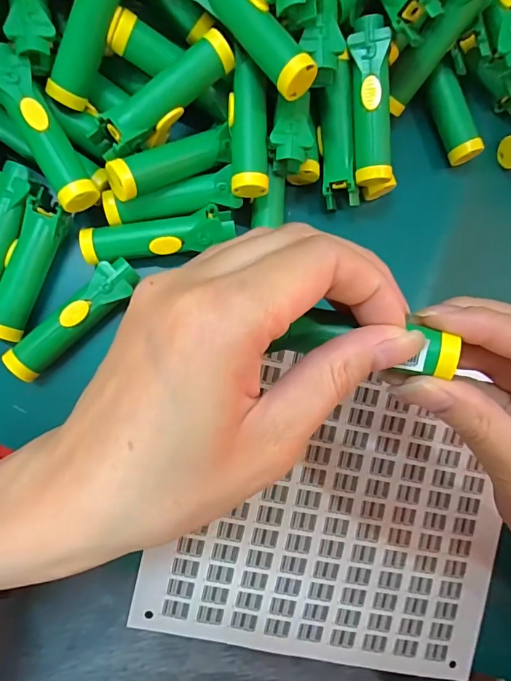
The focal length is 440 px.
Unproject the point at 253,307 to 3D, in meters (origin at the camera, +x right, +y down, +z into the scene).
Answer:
(0.000, -0.009, 0.113)

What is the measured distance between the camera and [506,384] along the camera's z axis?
0.592 ft

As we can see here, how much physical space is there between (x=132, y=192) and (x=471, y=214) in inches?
8.68

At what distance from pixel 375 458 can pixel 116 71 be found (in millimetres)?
260

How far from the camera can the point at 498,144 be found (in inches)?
11.15

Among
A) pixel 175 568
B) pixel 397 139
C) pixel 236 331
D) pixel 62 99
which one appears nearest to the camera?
pixel 236 331

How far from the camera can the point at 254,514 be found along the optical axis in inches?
9.71

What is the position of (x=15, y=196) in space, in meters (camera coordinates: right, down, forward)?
(-0.123, -0.074, 0.224)

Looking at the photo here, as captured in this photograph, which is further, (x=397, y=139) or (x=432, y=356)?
(x=397, y=139)

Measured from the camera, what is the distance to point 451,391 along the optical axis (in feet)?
0.514

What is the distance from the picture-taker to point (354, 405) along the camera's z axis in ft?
0.835

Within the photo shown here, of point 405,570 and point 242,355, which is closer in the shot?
point 242,355

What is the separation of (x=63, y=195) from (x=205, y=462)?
0.161 m

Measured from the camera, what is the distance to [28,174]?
0.227 m

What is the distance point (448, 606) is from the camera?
265 millimetres

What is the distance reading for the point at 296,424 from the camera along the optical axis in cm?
13.3

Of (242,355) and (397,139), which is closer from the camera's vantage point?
(242,355)

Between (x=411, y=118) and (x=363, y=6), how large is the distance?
0.221 ft

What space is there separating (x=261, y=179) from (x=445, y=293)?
6.44 inches

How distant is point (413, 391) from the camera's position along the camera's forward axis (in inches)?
6.16

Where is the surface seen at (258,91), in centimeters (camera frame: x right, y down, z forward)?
(0.2, -12.8, 22.6)

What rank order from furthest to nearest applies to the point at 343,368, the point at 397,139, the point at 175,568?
the point at 397,139 → the point at 175,568 → the point at 343,368

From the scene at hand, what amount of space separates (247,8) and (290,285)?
0.545 ft
